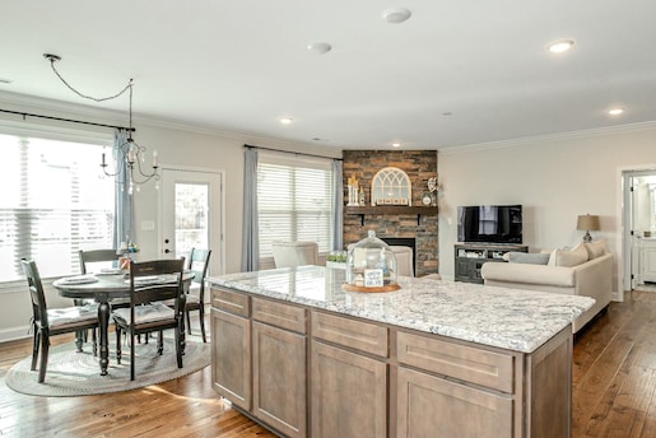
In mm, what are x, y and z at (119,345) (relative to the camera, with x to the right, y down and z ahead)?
(-1843, 1122, 3808)

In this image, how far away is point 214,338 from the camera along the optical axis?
9.92 ft

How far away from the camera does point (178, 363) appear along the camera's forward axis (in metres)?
3.79

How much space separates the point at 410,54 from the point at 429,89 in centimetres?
105

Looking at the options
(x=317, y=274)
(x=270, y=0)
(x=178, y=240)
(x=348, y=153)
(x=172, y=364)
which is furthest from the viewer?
(x=348, y=153)

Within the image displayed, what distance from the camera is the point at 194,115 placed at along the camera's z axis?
556 cm

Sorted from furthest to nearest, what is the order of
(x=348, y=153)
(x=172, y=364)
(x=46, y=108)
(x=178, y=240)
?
(x=348, y=153) > (x=178, y=240) > (x=46, y=108) > (x=172, y=364)

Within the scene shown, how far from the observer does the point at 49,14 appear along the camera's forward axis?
9.20 ft

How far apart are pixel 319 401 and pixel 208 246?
179 inches

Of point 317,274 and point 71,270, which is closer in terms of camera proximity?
point 317,274

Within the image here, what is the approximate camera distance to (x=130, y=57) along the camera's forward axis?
3538mm

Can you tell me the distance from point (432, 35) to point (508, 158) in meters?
5.06

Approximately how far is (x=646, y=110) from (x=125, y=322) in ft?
20.8

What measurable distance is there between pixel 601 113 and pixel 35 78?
21.2 ft

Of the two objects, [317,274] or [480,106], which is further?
[480,106]

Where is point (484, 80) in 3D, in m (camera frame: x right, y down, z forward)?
(1.53, -1.35, 4.04)

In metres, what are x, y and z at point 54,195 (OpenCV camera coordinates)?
(-3.19, -0.28, 5.07)

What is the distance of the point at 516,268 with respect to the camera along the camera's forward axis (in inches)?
175

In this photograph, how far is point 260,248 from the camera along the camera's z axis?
280 inches

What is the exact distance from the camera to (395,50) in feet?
10.9

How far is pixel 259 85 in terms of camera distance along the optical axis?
14.0 ft

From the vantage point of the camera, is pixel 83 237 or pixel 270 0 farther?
pixel 83 237

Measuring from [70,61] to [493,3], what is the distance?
3.36 metres
